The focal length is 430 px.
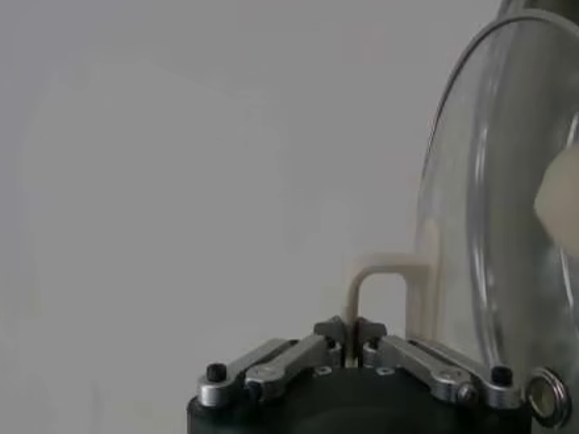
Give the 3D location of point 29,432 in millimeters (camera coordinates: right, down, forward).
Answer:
(-310, 258, 536)

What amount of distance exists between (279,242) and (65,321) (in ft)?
0.863

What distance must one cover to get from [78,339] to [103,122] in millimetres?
248

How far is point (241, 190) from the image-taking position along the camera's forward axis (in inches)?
18.74

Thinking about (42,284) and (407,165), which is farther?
(42,284)

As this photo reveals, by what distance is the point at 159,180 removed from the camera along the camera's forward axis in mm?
481

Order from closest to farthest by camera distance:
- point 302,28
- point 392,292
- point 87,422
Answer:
point 302,28 < point 392,292 < point 87,422

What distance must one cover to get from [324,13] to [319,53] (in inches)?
1.53

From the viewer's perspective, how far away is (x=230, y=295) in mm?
496

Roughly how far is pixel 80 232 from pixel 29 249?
0.062m

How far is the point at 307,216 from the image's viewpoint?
47.7 centimetres

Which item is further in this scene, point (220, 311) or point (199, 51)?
point (220, 311)

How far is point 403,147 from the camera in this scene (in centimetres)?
46.0

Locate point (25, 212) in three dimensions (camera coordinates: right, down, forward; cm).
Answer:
(-28.8, -0.5, 49.5)

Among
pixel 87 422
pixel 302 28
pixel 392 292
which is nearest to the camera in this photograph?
pixel 302 28

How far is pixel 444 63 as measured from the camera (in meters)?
0.444

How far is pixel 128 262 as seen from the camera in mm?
497

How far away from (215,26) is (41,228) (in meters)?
0.289

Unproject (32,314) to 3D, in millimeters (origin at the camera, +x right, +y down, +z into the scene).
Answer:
(-292, 112, 512)

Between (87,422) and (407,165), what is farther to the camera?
(87,422)

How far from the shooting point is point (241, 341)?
0.504 m

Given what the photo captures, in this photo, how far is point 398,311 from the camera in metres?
0.486

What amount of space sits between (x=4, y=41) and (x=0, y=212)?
0.587 ft
